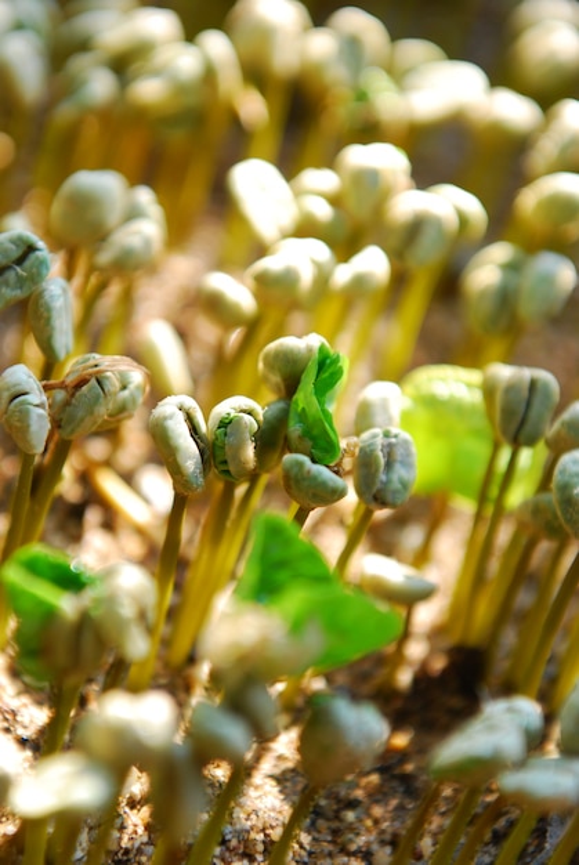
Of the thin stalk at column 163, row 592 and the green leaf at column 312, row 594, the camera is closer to the green leaf.
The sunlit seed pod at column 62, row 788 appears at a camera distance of 17.1 cm.
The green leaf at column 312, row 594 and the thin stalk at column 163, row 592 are 5.6 cm apart.
